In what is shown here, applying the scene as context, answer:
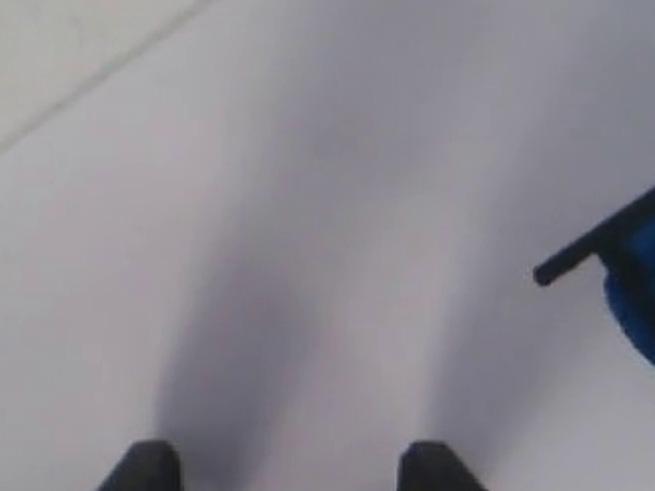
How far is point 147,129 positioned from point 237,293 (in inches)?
0.87

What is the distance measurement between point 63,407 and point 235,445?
0.069 feet

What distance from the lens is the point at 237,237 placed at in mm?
116

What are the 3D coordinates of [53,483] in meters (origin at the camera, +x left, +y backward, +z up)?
(0.033, -0.117, -0.029)

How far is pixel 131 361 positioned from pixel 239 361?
0.013 metres

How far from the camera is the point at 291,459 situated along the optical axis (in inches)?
4.71

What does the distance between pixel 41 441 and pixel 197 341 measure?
0.022 m

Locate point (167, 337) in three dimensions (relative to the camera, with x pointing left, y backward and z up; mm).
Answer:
(19, -117, -11)

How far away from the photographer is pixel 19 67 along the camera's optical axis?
0.112m

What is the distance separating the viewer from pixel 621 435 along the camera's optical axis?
0.123 meters

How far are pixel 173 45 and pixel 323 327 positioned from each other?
38mm

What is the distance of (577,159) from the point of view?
12.0 cm

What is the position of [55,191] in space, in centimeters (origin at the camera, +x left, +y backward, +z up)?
(3.2, -11.4, 0.6)

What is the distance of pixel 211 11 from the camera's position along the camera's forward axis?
4.48 inches

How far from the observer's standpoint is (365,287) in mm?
119

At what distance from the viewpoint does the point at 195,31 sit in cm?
11.4

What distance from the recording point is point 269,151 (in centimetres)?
11.6

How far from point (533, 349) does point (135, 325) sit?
1.90 inches
